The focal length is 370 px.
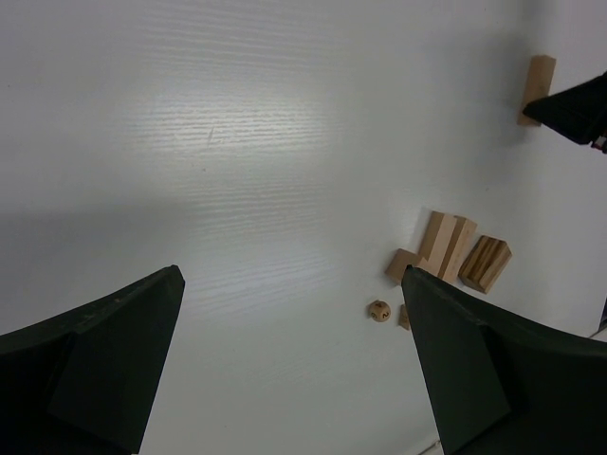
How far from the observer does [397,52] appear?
1.005ft

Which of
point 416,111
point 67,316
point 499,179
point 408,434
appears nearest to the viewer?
point 67,316

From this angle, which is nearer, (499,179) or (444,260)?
(444,260)

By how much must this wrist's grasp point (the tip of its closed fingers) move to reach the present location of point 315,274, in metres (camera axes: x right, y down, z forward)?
(0.014, 0.021, 0.167)

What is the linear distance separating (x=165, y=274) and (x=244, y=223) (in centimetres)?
13.5

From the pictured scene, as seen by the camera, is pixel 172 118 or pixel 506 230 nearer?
pixel 172 118

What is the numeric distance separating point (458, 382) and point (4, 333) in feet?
0.770

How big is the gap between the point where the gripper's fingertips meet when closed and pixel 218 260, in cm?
12.8

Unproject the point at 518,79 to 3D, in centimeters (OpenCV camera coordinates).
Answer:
(23.3, -16.5, 40.7)

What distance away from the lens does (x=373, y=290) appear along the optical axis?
36.1 centimetres

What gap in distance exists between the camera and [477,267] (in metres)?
0.425

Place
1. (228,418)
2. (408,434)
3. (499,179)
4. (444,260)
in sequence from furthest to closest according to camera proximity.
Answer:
1. (408,434)
2. (499,179)
3. (444,260)
4. (228,418)

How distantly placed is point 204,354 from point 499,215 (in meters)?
0.376

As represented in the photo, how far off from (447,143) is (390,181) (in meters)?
0.082

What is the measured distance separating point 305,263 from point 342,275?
45mm

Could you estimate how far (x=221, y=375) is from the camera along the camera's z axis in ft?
0.950

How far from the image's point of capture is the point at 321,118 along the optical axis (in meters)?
0.281

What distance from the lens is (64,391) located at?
3.07 inches

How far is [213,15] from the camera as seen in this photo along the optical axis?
0.223 metres

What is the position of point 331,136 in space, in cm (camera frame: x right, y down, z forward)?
(1.9, -7.2, 29.1)

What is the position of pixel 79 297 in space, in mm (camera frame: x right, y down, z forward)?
(-136, 41, 220)

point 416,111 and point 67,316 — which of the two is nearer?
point 67,316

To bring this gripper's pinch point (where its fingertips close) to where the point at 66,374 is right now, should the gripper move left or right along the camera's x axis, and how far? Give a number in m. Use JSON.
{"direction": "left", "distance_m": 0.045}

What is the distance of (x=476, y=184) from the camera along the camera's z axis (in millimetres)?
412

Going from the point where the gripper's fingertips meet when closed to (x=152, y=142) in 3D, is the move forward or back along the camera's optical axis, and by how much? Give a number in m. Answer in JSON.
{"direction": "forward", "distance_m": 0.073}

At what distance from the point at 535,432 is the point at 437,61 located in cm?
33.5

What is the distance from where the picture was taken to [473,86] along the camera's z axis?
36.9 cm
